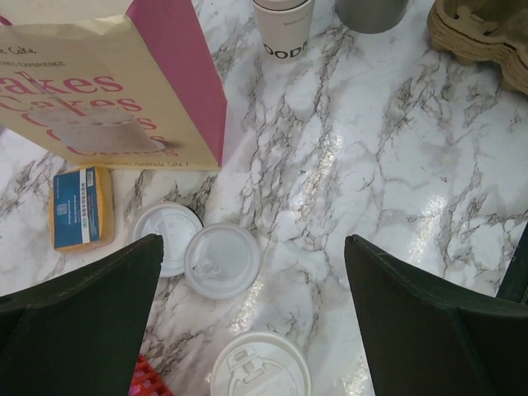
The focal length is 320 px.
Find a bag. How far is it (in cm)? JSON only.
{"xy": [121, 91], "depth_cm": 26.3}
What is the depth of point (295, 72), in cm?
47.4
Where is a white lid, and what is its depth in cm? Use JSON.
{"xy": [259, 363], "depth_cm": 27.6}
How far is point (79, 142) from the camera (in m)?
0.370
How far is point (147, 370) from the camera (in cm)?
37.1
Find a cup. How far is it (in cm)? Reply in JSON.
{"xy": [283, 20], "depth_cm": 38.5}
